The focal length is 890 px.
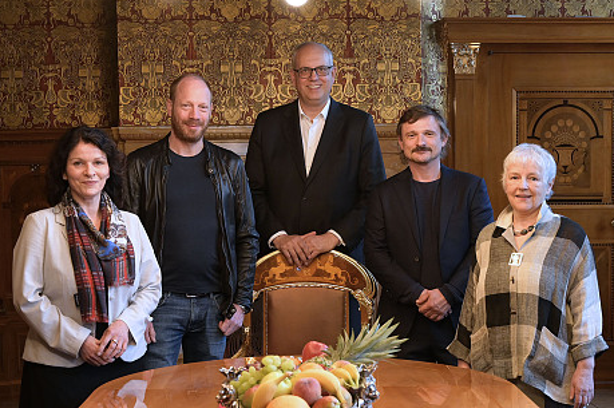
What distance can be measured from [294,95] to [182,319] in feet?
7.84

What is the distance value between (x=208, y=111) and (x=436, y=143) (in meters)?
0.97

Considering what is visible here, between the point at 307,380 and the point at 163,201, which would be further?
the point at 163,201

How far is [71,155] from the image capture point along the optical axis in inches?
128

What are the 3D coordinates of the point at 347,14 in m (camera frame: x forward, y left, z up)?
(5.65, -0.25, 1.20)

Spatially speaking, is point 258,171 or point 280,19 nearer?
point 258,171

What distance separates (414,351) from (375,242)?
19.1 inches

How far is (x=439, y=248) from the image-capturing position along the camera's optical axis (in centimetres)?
369

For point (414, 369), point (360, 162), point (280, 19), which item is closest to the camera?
point (414, 369)

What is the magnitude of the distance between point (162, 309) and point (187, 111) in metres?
0.82

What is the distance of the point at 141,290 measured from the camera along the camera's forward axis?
3327mm

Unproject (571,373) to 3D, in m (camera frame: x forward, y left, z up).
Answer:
(3.04, -0.90, -0.58)

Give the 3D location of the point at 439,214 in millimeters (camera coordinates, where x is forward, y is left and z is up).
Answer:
(3709, -550, -45)

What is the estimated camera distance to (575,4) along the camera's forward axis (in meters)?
5.94

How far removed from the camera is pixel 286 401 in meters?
1.82

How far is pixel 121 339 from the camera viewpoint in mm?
3116

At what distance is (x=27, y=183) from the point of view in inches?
233

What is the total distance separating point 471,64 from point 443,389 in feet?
11.9

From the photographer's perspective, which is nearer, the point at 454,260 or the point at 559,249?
the point at 559,249

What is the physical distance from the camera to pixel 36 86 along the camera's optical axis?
5.86 m

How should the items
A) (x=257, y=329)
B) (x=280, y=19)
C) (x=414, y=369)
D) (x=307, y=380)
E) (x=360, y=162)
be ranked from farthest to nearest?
(x=280, y=19) > (x=360, y=162) > (x=257, y=329) > (x=414, y=369) > (x=307, y=380)

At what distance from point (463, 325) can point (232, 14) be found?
3.05m

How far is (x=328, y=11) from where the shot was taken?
565cm
